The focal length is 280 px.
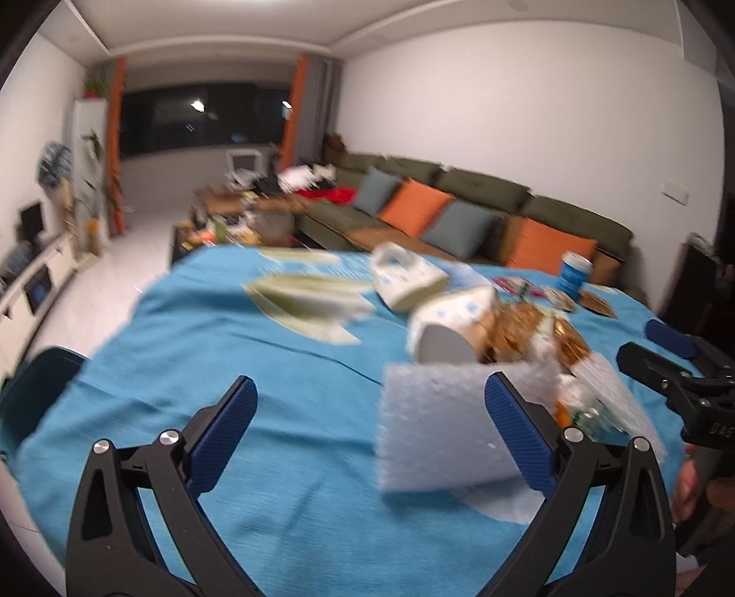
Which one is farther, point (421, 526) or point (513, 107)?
point (513, 107)

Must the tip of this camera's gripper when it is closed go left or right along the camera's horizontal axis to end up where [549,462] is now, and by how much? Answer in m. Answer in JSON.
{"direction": "right", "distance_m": 0.052}

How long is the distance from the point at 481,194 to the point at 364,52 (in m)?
2.603

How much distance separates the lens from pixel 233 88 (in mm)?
3137

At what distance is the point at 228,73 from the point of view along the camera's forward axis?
2831 mm

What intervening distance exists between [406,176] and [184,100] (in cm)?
370.4

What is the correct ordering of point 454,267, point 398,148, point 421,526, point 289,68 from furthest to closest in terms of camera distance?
1. point 289,68
2. point 398,148
3. point 454,267
4. point 421,526

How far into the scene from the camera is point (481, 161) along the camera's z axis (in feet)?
5.767

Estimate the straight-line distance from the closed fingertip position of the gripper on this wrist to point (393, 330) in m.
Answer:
0.154

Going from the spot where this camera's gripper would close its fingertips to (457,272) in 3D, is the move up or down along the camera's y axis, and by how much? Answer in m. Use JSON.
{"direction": "up", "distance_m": 0.069}

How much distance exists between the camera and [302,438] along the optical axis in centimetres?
15.7

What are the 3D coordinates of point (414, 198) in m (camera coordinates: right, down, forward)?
(0.321, -0.670, 1.894)

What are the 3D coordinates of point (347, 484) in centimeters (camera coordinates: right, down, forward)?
(-1.2, 11.0, 13.3)

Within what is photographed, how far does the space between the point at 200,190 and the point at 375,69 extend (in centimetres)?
316.5

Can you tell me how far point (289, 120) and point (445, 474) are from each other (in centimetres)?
383.6

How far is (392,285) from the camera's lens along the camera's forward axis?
0.334m

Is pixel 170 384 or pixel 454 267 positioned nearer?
pixel 170 384

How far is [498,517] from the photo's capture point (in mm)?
114

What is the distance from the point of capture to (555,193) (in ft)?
4.448

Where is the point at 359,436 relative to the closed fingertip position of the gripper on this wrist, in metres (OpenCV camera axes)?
(-0.006, 0.059, 0.035)

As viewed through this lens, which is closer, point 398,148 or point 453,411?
point 453,411

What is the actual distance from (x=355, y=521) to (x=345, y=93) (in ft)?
12.945

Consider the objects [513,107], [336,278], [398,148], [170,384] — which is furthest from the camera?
[398,148]

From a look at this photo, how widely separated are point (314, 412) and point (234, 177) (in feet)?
12.468

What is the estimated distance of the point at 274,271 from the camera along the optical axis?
35.4 cm

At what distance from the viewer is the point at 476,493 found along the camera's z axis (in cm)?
13.2

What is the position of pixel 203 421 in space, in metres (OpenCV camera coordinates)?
(-0.053, 0.041, 0.071)
